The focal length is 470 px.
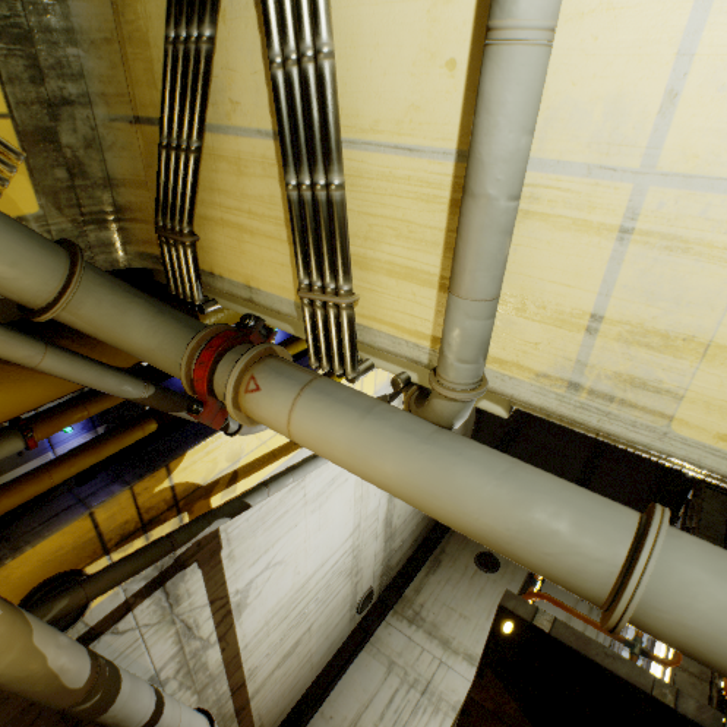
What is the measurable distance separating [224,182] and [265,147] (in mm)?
502

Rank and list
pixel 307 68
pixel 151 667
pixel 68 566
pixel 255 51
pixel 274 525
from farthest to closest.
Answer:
pixel 274 525, pixel 151 667, pixel 68 566, pixel 255 51, pixel 307 68

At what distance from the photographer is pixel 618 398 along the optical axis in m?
2.30

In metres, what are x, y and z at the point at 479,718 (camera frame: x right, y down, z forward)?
(1.50, 4.65, 5.94)

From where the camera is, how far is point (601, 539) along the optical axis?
212cm

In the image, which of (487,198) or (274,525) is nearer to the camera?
(487,198)

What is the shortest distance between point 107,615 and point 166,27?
19.7ft

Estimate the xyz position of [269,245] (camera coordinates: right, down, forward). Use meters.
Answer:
(-0.66, -0.82, 3.30)

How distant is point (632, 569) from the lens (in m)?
1.98

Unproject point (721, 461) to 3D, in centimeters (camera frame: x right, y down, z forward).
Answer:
(161, 45, 214)

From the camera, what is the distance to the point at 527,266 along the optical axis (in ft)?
7.61

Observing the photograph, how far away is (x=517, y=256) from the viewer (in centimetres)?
233

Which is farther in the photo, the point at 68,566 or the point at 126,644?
the point at 126,644

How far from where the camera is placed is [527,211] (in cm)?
222

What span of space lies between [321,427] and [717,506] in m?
9.98

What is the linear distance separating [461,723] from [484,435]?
12727mm

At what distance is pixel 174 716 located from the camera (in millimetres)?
5254

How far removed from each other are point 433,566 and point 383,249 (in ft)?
48.6

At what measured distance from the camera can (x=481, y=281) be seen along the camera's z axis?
7.24ft

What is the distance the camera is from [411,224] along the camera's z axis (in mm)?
2595

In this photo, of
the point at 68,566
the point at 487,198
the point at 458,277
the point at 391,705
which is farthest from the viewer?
the point at 391,705

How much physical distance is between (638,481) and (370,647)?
13162 millimetres

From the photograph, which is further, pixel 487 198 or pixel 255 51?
pixel 255 51
